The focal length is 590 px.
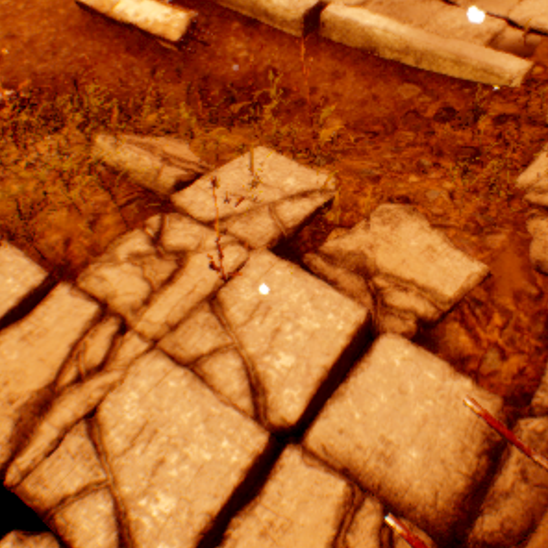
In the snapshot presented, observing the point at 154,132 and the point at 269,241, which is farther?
the point at 154,132

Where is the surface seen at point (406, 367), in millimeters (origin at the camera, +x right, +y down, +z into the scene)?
(702, 474, 3112)

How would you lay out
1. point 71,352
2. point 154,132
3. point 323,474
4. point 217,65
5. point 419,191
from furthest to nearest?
point 217,65, point 154,132, point 419,191, point 71,352, point 323,474

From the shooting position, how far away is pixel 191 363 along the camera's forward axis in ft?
10.9

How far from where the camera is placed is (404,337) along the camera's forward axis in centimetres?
321

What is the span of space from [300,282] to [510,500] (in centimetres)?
154

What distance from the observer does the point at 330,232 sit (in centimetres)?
391

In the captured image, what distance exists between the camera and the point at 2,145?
4773 millimetres

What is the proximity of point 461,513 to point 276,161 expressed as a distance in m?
2.60

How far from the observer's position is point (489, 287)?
3.41 m

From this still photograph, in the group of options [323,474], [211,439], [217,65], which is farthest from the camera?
[217,65]

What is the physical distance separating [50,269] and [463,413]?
8.66 feet

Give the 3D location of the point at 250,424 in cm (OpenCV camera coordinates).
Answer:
(-7, 69, 303)

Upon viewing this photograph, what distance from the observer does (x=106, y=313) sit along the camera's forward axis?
11.9 ft

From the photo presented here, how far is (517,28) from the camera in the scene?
6.09 meters

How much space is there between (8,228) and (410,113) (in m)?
3.50

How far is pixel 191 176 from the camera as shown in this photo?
14.0ft

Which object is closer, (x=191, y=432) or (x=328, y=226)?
(x=191, y=432)

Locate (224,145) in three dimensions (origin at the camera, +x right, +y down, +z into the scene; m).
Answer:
(-0.37, -1.06, 4.88)

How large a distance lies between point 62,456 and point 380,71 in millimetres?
4780

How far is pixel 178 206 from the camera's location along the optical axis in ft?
13.3

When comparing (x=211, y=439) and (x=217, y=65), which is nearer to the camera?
(x=211, y=439)

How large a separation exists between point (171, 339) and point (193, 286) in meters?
0.32
